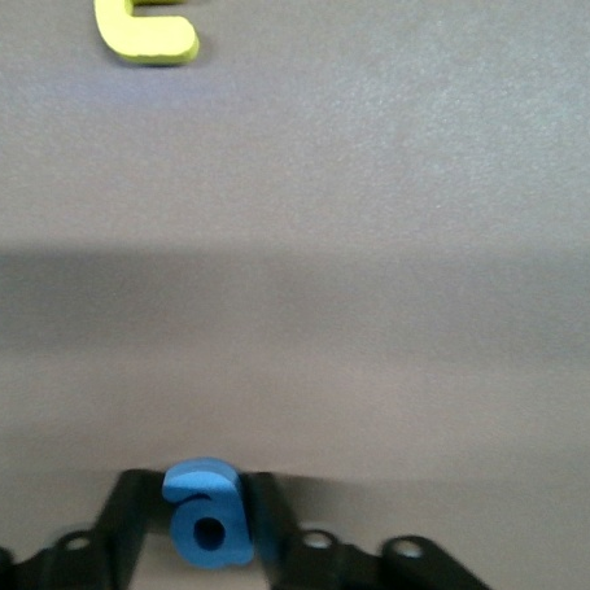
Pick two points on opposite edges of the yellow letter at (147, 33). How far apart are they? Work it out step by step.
Actual size ≈ 2.4 cm
Endpoints: (99, 33), (196, 33)
Size in pixels = 196 − 99 = 97 px
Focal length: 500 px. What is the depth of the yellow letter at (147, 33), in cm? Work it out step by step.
Depth = focal length × actual size ÷ size in pixels = 500 × 2.4 ÷ 97 = 12.4 cm
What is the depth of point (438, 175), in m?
0.132
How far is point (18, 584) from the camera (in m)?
0.108
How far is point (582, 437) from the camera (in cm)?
14.5
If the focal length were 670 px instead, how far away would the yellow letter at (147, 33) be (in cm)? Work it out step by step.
Depth = focal length × actual size ÷ size in pixels = 670 × 2.4 ÷ 97 = 16.6 cm
